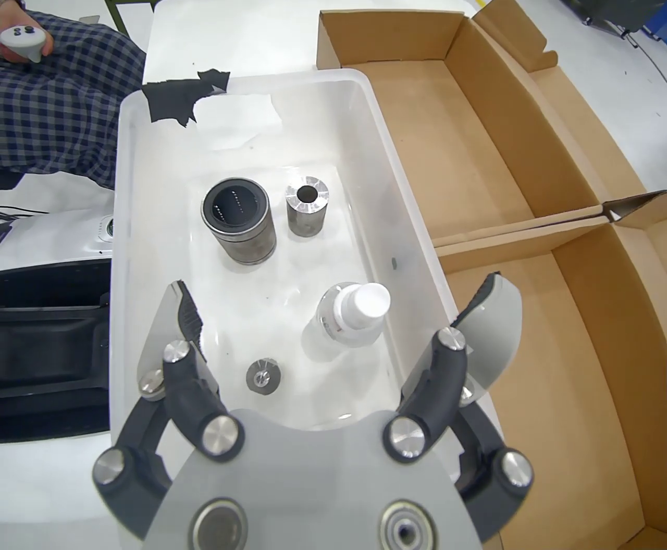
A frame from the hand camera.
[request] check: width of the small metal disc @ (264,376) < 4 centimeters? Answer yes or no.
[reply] Yes
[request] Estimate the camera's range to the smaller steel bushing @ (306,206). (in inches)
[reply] It's about 8.4 inches away.
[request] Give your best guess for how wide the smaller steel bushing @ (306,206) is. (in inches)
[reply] 1.4 inches, roughly.
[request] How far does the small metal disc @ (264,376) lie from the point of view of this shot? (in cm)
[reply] 17.6 centimeters.
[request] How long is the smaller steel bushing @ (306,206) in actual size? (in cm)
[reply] Approximately 5.9 centimeters.
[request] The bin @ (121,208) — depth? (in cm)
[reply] About 15.1 centimeters from the camera.
